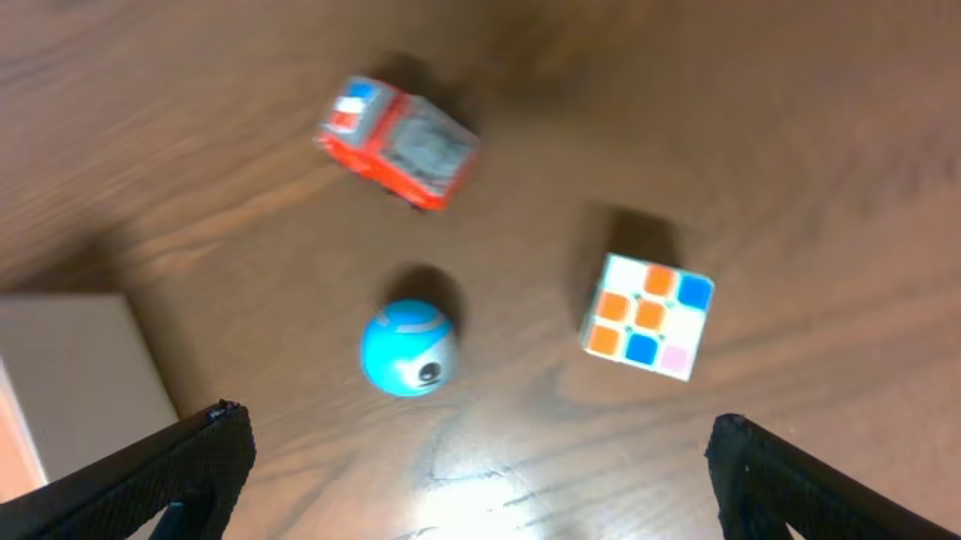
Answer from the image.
Which way, right or left, would the red toy car travel in the picture if someone kicked it straight at the colour cube at (646,320)?
right
Sorting detections by x descending, would the colour cube at (646,320) come before or after an object sitting exactly at the image centre?
before
If the gripper was sweeping leftward in the camera view to line up with the red toy car and stopped now, which describes its error, stopped short or overshot?
stopped short
